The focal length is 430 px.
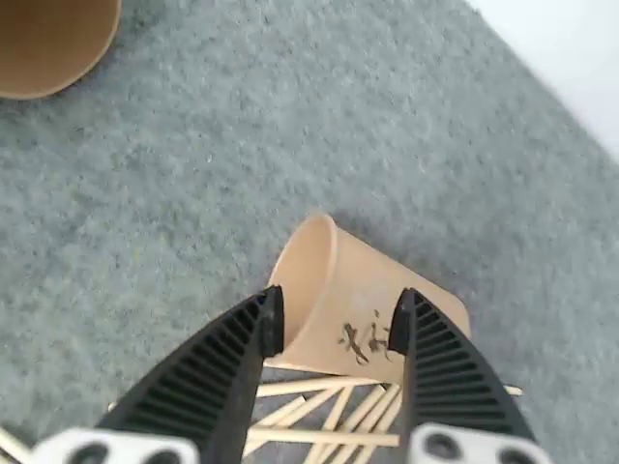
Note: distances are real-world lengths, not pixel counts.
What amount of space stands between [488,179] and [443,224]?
0.140ft

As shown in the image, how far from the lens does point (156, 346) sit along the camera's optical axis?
0.223 meters

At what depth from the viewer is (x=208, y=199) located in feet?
0.764

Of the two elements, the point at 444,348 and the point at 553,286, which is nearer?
the point at 444,348

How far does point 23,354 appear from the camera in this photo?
209 millimetres

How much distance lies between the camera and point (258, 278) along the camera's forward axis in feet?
0.778

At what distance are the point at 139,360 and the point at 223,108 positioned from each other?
0.455 ft

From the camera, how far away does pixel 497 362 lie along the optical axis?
26.2 cm

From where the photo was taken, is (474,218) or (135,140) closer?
(135,140)

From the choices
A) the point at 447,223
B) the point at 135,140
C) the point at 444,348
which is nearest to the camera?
the point at 444,348

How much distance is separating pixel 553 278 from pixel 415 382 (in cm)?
22.1

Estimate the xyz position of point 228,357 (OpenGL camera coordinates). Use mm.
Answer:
(-21, -29, -102)

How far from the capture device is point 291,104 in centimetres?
24.7

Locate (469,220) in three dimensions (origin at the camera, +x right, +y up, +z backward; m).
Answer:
(0.093, 0.007, -0.267)

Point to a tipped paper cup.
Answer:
(348,272)

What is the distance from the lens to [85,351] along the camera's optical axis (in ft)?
0.707

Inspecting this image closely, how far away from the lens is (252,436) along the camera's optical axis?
228 millimetres

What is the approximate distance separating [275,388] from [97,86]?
182mm
